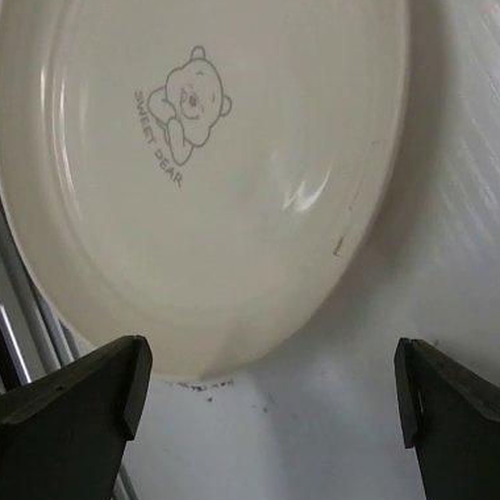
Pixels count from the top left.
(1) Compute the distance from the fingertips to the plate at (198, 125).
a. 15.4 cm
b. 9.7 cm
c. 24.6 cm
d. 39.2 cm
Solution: b.
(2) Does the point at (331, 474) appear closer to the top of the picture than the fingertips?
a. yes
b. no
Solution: b.
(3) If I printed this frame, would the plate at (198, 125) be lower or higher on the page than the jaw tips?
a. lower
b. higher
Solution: b.
